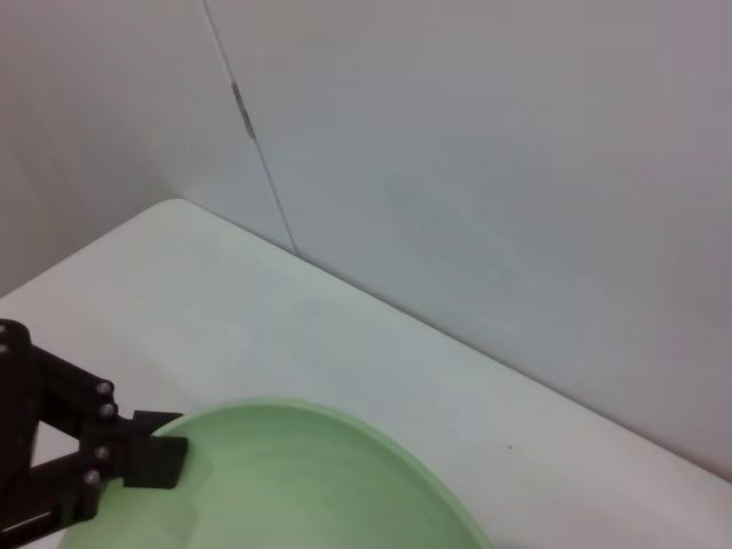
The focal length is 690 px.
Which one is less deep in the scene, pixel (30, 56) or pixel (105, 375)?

pixel (105, 375)

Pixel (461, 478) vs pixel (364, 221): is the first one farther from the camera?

nope

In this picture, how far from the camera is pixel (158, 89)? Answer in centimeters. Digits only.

60.8

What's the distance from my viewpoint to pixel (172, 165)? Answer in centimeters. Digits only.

70.3

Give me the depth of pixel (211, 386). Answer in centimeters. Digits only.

51.8

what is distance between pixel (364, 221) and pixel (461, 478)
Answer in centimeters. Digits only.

18.8

